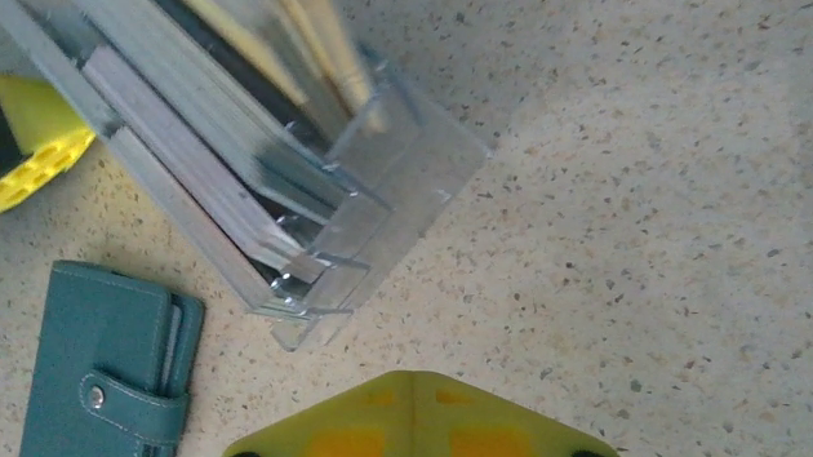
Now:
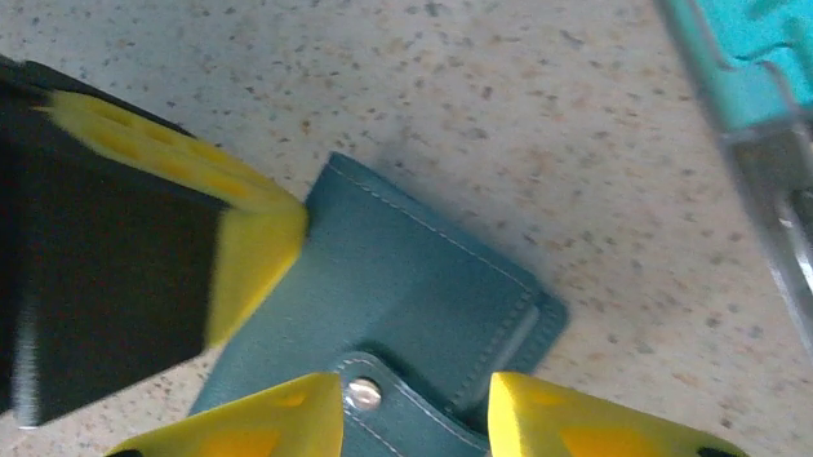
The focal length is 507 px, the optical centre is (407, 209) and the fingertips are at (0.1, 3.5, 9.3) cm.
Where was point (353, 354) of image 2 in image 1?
[86, 374]
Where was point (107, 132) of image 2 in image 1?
out of view
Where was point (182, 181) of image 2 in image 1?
out of view
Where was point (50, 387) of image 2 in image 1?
out of view
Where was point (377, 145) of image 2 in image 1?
[96, 248]
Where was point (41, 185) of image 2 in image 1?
out of view
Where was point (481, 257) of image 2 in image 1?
[141, 290]
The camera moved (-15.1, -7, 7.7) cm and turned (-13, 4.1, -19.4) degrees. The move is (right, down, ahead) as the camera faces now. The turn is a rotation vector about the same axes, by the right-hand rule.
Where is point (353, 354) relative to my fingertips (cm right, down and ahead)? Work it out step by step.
Same point in image 1: (86, 374)
Lens distortion: small
Corrected for the turn = (86, 374) rotated by (13, -4.1, 19.4) degrees = (23, 138)
Shift in x = 23 - 353 = -330 px
Pixels from centre = 23 - 407 = -384 px
Depth = (focal length * move right - pixels from centre * move ahead) / shift = (507 * (-15.1) - (-384) * 7.7) / (-330) = (-7655.7 - (-2956.8)) / (-330) = -4698.9 / (-330) = 14.2 cm
Right of the camera = (x - centre x) * depth / focal length = (353 - 407) * 14.2 / 507 = -1.5 cm
Down from the camera = (y - centre y) * depth / focal length = (354 - 209) * 14.2 / 507 = 4.1 cm
From the fingertips = (right, down, depth) - fingertips = (-1.5, 4.1, 14.2) - (0.1, 3.5, 9.3) = (-1.6, 0.6, 4.9) cm
Is that point where the fingertips would close? no
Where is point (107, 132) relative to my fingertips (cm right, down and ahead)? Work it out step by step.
Same point in image 1: out of view, so can't triangulate
Depth by eye ~ 9.9 cm
Right of the camera = (x - centre x) * depth / focal length = (107 - 407) * 9.9 / 507 = -5.9 cm
Down from the camera = (y - centre y) * depth / focal length = (132 - 209) * 9.9 / 507 = -1.5 cm
From the fingertips = (right, down, depth) - fingertips = (-5.9, -1.5, 9.9) - (0.1, 3.5, 9.3) = (-6.0, -5.0, 0.6) cm
Is that point where the fingertips would close? no
